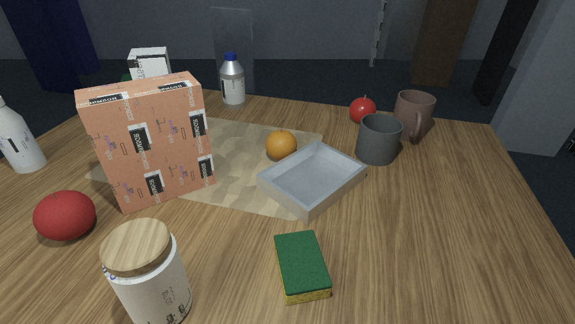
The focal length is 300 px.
[request] Is the gap between the camera and the jar located at (147, 271) smaller than 370 mm? Yes or no?
[reply] Yes.
[request] Of the mug located at (377, 143) and pixel (182, 145), is the latter farther from the camera? Yes or no?
[reply] No.
[request] Is the sponge located at (301, 267) located more distant from the camera compared to the tray located at (310, 179)? Yes or no?
[reply] No.
[request] Is pixel (427, 43) nearer the camera than pixel (82, 133), or is it the reverse?
[reply] pixel (82, 133)
[request] Estimate the distance that separates the jar located at (147, 271) and the tray located at (310, 179). Give it in millimeters. No need to be exact. Leave out the unit.
[reply] 343
[request] Find the distance between pixel (57, 204) and the camera. Give it in millimeters. No need to be exact. Leave out the unit.
[reply] 414
